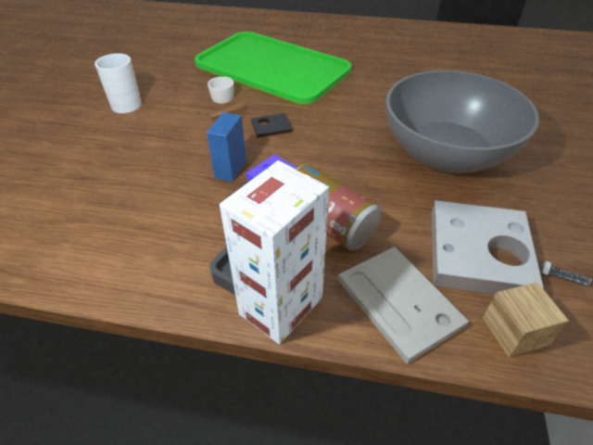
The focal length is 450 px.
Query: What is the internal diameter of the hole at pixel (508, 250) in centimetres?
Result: 5 cm
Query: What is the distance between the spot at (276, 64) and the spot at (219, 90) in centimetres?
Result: 18 cm
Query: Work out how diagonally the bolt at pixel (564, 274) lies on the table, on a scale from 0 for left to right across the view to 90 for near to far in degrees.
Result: 25 degrees
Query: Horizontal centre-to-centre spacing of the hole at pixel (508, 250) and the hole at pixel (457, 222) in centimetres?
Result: 7 cm
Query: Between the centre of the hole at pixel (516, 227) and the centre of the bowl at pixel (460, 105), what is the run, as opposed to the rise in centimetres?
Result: 20 cm
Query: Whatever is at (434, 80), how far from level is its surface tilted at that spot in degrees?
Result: 79 degrees
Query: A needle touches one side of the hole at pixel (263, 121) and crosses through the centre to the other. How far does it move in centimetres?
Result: 2 cm
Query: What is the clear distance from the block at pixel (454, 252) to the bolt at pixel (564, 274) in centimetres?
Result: 1 cm
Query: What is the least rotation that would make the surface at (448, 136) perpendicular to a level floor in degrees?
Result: 90 degrees
